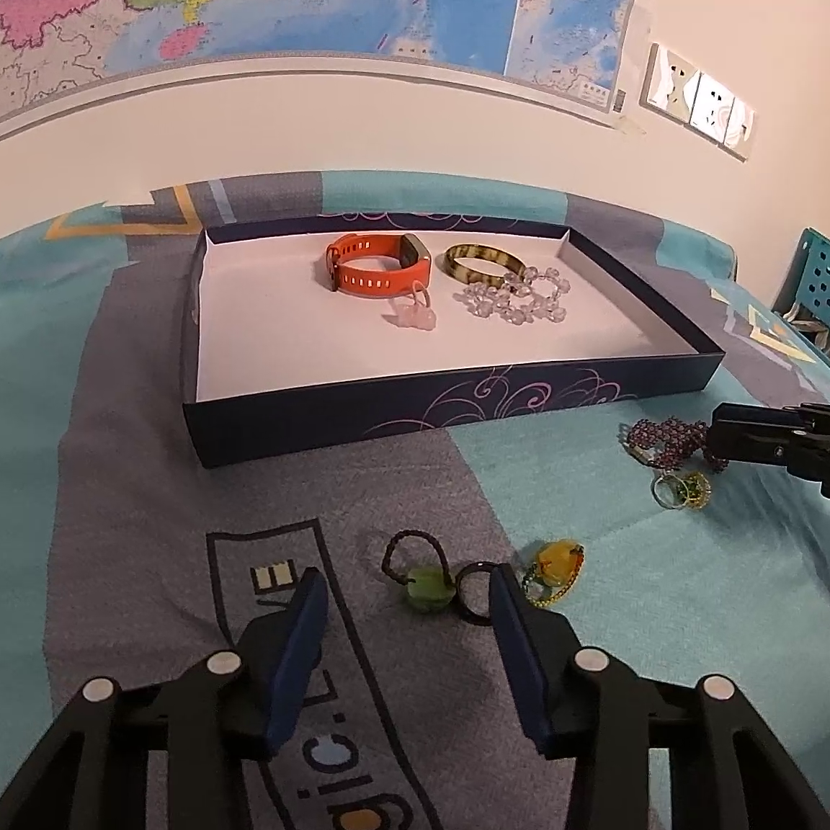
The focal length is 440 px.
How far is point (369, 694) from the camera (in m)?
0.113
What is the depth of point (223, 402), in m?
0.136
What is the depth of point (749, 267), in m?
0.560
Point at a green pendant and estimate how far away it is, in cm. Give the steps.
Position in the image: (429, 593)
Edges: (406, 589), (454, 589)
Size in the image = 454 - 406 = 48 px
Real size ≈ 1.5 cm
Distance = focal length * real size / size in the image = 440 * 1.5 / 48 = 13.8 cm
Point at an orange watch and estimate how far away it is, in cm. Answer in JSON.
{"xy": [405, 248], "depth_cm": 26.3}
